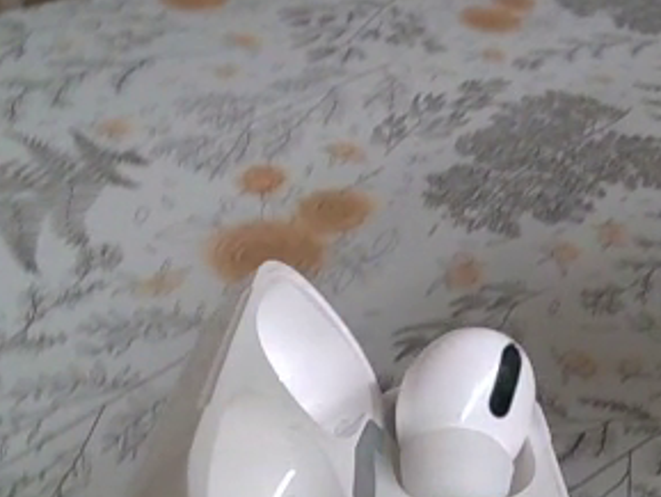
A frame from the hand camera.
camera depth of the point at (486,420): 0.090 m
the point at (332,234) camera range: 0.374 m
the point at (126,24) depth value: 0.542 m
the point at (655,117)/the point at (206,440) closer to camera: the point at (206,440)
the point at (506,179) camera distance: 0.412 m
